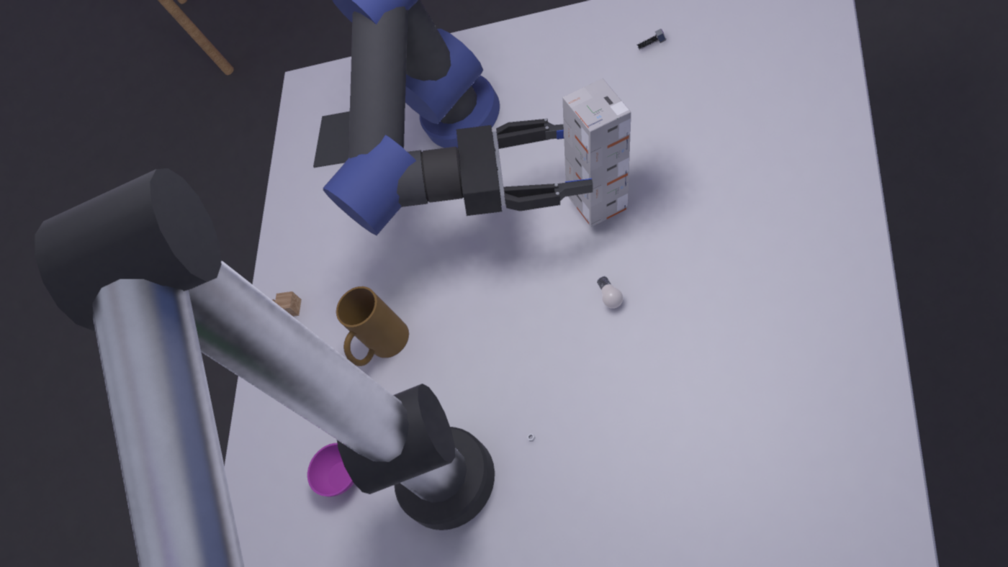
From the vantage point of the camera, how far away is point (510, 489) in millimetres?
1584

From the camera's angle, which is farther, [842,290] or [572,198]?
[572,198]

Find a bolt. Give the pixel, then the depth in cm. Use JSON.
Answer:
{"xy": [652, 39], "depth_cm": 184.4}

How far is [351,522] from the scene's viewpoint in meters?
1.65

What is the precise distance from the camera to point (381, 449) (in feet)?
4.61

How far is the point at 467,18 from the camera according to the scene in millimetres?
2938

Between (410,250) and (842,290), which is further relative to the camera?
(410,250)

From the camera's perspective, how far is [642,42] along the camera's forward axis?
6.060ft

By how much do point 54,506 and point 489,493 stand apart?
151.8 cm

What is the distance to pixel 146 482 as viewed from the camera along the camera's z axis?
3.108 feet

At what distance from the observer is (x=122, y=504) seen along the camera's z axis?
261.8 cm

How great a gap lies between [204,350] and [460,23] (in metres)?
1.96

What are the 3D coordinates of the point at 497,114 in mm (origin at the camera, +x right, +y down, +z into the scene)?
(-10, -275, 1898)

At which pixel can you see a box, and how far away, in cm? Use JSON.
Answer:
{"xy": [597, 150], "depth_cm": 157.2}

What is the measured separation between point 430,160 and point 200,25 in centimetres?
194.6

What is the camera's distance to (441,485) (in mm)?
1537

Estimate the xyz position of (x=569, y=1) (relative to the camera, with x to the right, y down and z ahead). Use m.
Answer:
(0.161, -0.689, 2.838)

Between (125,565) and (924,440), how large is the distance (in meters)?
1.67

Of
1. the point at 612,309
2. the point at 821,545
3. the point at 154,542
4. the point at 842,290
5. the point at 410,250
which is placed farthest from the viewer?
the point at 410,250
